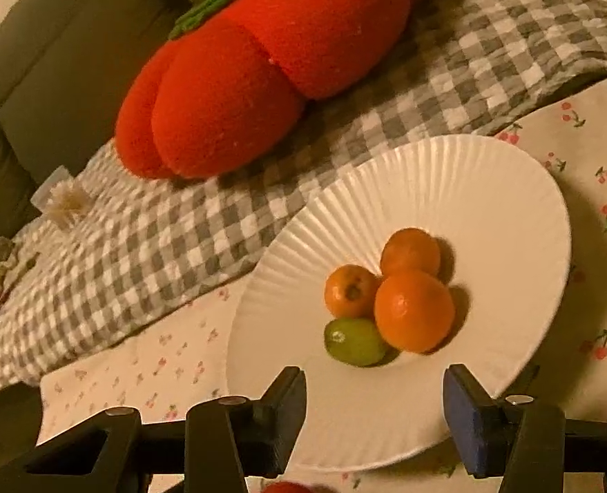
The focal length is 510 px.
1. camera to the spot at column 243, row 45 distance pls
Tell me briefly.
Looks like 36.5 centimetres.
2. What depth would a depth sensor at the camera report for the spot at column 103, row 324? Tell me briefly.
Roughly 51.0 centimetres from the viewpoint.
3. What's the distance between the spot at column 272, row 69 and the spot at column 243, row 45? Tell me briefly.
About 3.2 centimetres apart.
